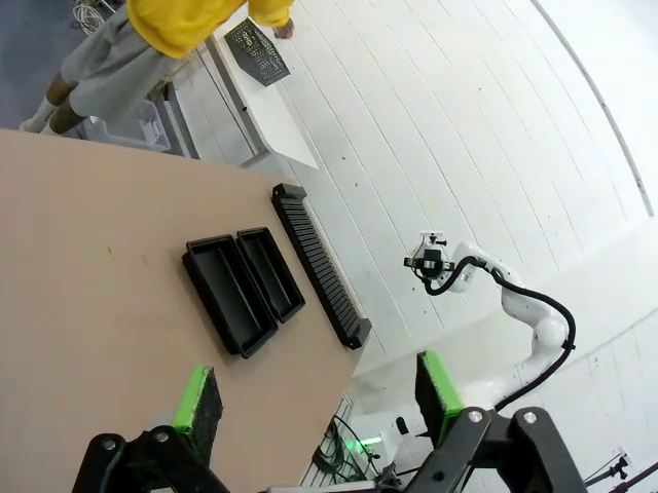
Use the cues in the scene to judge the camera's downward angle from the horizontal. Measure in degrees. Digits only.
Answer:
15
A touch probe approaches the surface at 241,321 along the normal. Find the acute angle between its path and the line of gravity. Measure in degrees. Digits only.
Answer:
1
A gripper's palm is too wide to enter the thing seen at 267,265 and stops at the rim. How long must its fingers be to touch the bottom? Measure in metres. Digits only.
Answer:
0.026
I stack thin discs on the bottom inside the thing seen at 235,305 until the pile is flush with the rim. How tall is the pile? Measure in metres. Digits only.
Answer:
0.025
